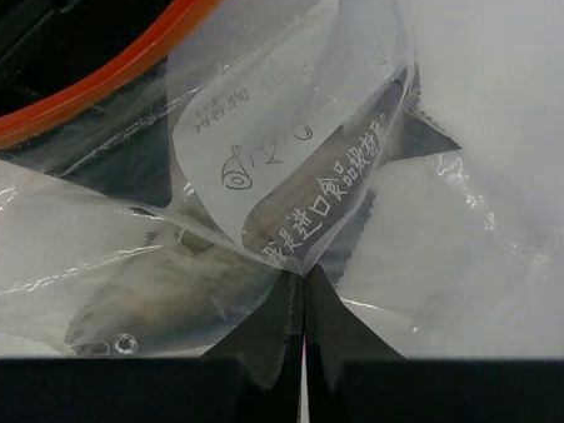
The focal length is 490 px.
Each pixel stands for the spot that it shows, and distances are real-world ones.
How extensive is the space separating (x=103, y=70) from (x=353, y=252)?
16.1 cm

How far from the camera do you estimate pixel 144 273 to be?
22.9 cm

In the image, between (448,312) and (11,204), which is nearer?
(11,204)

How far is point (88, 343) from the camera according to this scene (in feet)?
0.714

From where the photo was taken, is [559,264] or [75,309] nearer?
[75,309]

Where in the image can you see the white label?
(279,155)

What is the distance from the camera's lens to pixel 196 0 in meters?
0.132

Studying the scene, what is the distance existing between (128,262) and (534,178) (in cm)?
23.0

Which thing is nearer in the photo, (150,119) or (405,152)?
(150,119)

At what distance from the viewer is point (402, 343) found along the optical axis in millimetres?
264

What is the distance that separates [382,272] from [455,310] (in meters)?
0.050

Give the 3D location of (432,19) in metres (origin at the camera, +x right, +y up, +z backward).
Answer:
(0.085, 0.108, -0.270)

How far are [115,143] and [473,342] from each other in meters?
0.217

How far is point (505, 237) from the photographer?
0.906 feet

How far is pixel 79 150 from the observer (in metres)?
0.166

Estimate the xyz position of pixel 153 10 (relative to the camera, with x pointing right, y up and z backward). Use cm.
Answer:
(-3.6, 5.6, -13.8)

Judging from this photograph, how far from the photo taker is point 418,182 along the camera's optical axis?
0.877 ft

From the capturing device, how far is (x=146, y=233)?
0.764 ft
